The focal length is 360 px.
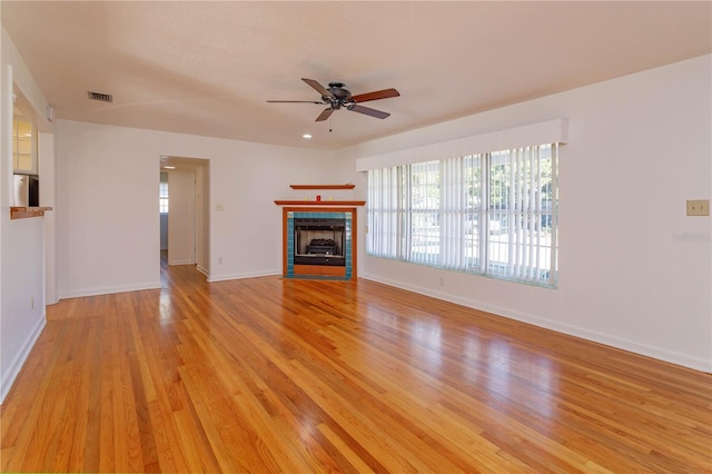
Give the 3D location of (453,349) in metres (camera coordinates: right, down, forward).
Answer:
(0.86, 0.99, 3.17)

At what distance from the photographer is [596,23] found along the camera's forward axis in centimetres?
242

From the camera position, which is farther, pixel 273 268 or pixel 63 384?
pixel 273 268

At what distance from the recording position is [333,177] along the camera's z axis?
24.7 ft

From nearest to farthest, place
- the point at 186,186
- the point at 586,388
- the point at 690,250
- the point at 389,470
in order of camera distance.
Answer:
the point at 389,470
the point at 586,388
the point at 690,250
the point at 186,186

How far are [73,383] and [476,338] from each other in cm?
327

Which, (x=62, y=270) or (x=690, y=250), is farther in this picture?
(x=62, y=270)

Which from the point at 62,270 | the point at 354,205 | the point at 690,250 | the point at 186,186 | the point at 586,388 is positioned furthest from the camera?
the point at 186,186

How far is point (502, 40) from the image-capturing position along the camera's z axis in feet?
8.72

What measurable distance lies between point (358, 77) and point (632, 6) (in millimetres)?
2012

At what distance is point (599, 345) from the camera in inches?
132

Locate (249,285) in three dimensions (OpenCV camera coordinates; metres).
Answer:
(-1.72, 0.79, 5.86)

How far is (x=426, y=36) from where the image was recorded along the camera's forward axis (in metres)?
2.59

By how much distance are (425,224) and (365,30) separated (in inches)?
128

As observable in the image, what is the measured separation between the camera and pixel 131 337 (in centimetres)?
342

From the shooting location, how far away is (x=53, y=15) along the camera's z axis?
234 centimetres

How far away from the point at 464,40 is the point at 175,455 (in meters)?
3.16

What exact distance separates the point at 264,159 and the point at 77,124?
2754 millimetres

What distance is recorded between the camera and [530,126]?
3.83 metres

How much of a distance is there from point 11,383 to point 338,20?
331 cm

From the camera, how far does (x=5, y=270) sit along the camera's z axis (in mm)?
2473

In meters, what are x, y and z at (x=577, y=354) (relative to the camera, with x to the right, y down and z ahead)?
(1.92, 1.01, 3.12)

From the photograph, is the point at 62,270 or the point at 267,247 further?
the point at 267,247
